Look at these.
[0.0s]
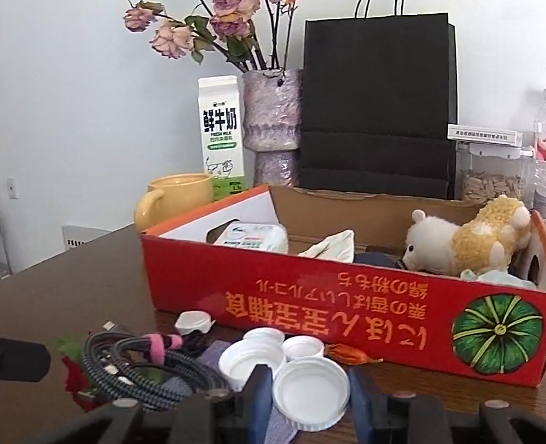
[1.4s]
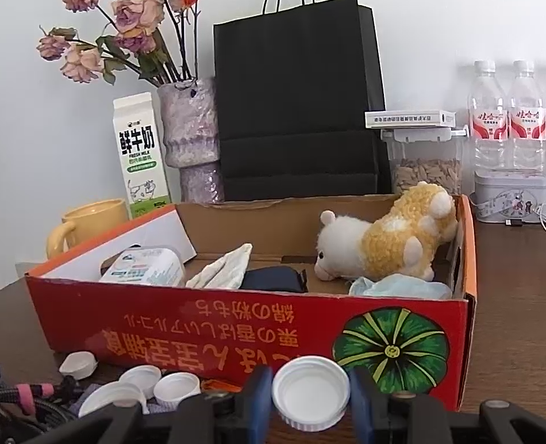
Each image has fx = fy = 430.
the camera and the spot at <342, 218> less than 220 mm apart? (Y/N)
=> N
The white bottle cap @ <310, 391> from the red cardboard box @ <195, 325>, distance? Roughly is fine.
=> Approximately 121 mm
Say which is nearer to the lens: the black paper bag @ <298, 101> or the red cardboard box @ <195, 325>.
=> The red cardboard box
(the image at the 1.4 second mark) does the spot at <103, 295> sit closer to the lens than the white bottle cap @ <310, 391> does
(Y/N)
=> N
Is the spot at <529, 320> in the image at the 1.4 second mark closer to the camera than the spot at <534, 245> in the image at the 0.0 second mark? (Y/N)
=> Y
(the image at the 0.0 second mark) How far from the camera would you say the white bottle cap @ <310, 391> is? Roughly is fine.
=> Approximately 134 mm
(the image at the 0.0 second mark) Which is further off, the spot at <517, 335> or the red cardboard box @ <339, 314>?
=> The red cardboard box @ <339, 314>
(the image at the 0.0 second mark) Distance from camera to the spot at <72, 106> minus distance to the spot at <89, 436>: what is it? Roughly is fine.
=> Approximately 1122 mm
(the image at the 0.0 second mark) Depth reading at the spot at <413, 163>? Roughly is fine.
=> Approximately 636 mm
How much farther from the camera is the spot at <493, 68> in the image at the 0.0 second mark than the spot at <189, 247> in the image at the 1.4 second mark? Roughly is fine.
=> 125 mm
